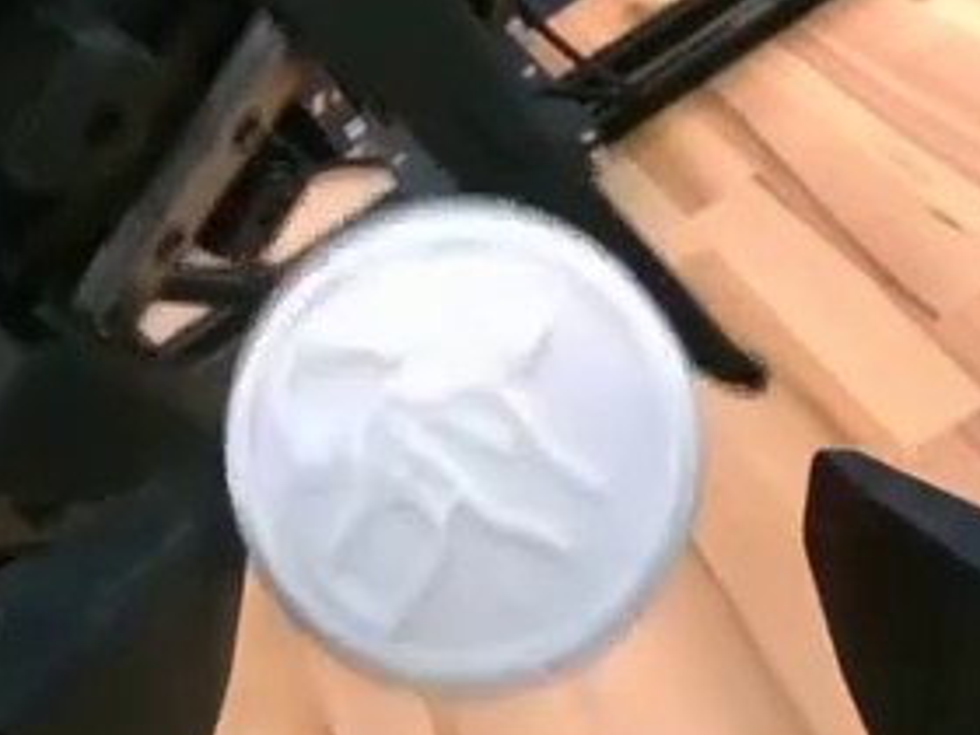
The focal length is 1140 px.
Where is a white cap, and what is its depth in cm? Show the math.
Pixel: (460, 442)
Opposite edges: (463, 197), (463, 687)
Size in pixels = 687 - 197 = 490 px
Actual size ~ 3.7 cm
Distance = focal length * actual size / size in pixels = 1140 * 3.7 / 490 = 8.6 cm
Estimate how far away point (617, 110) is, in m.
0.721
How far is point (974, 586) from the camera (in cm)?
7.9
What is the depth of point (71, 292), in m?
0.160
